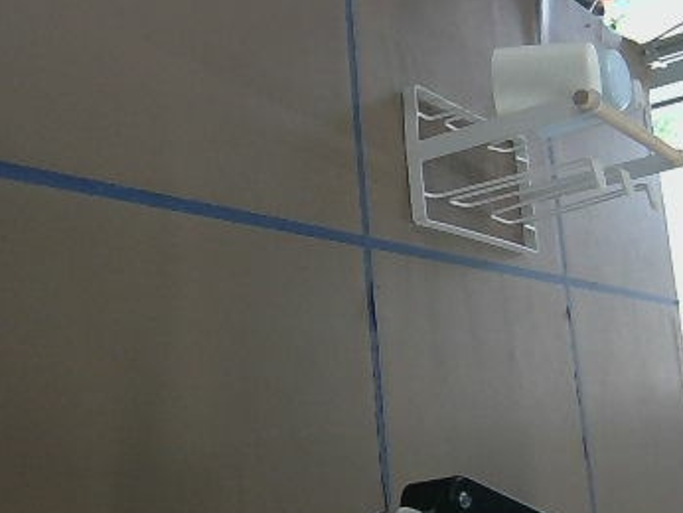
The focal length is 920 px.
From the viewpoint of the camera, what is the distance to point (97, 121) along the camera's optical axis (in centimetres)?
56.0

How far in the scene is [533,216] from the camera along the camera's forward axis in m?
1.03

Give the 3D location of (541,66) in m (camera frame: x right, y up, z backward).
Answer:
(0.172, 0.164, -0.813)

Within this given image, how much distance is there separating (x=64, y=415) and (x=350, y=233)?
324mm

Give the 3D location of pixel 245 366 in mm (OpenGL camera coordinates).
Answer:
(-66, -76, -633)

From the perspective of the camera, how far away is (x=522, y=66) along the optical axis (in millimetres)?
821

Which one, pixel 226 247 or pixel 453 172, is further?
pixel 453 172

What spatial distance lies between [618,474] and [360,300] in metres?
0.53

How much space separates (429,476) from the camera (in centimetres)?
79.7

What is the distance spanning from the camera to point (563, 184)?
86.2 centimetres

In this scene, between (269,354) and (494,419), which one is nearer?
(269,354)

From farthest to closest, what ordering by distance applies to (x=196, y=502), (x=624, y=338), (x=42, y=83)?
1. (x=624, y=338)
2. (x=196, y=502)
3. (x=42, y=83)

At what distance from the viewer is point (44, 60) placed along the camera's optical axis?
0.54 m

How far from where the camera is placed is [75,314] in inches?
20.57

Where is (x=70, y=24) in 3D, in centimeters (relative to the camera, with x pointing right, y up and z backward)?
(-16.8, 14.4, -55.5)

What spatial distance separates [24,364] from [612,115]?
531mm

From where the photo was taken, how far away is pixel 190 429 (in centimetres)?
58.0

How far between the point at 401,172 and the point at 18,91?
0.41 m

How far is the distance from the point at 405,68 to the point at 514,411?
357mm

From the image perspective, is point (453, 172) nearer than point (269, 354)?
No

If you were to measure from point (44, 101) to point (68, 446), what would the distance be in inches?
7.95

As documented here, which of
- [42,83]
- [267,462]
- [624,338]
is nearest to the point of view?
[42,83]

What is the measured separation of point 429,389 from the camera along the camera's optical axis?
2.688 ft
